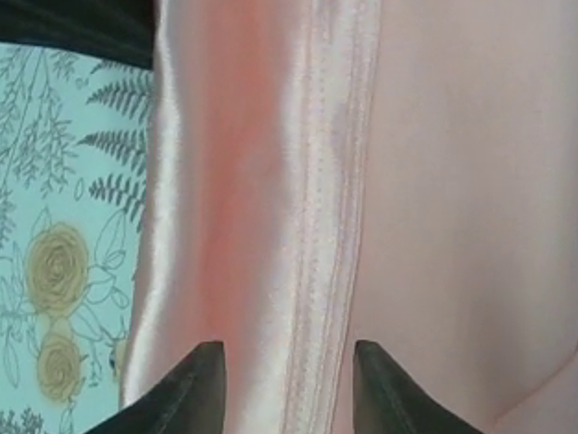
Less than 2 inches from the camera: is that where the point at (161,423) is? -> Nope
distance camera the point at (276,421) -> Measured from the camera, the point at (276,421) is 9.0 inches away.
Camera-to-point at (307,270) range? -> The camera sees the point at (307,270) at a depth of 8.9 inches.
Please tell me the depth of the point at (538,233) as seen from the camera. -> Looking through the camera, the point at (538,233) is about 8.0 inches away.
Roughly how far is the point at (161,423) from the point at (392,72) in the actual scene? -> The segment joining the point at (161,423) and the point at (392,72) has a length of 6.1 inches.
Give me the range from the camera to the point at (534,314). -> The range from the camera to the point at (534,314) is 7.9 inches.
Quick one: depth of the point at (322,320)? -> The estimated depth of the point at (322,320) from the camera is 8.8 inches.
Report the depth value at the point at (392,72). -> From the lens, the point at (392,72) is about 8.9 inches away.
